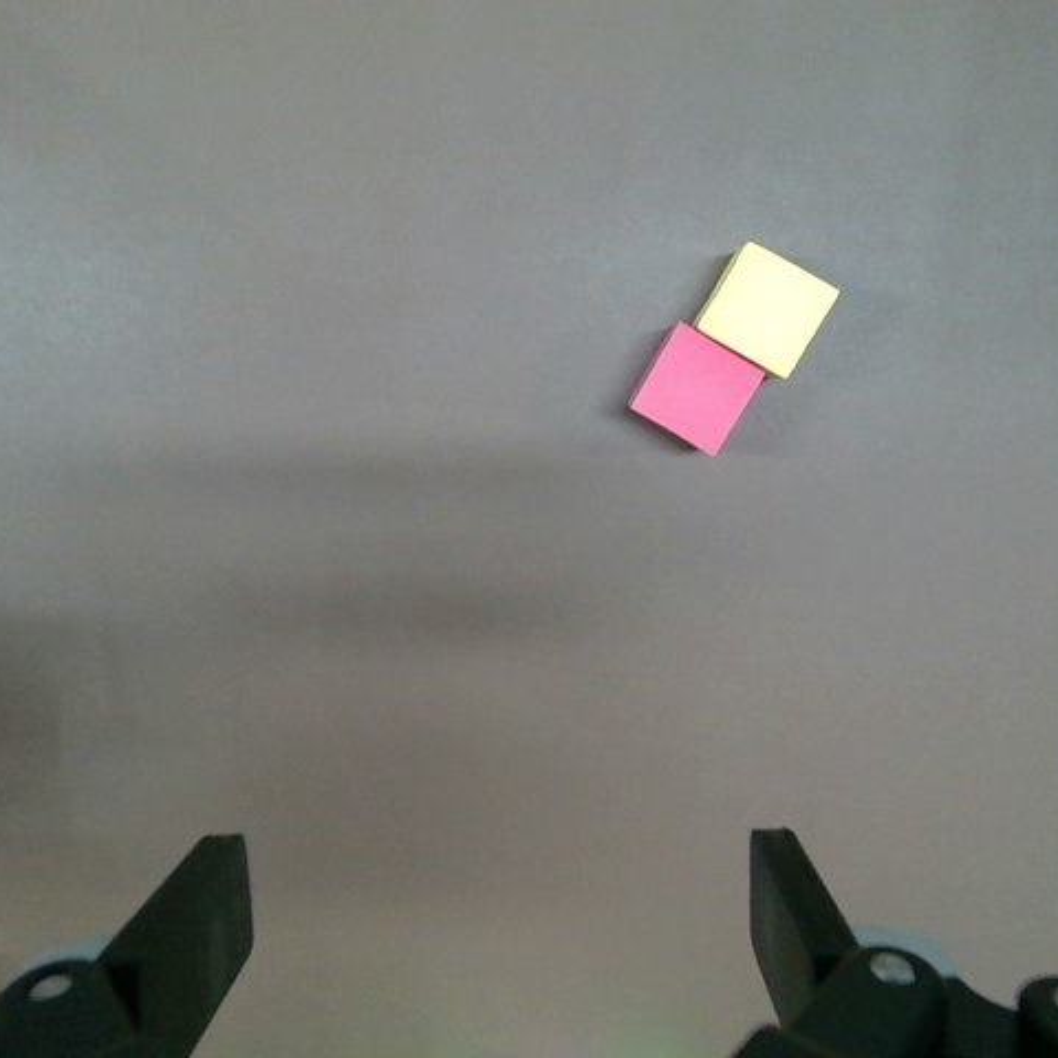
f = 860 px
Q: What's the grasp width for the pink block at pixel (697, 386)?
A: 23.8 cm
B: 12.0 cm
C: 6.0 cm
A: C
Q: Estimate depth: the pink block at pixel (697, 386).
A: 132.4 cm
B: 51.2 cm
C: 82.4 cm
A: B
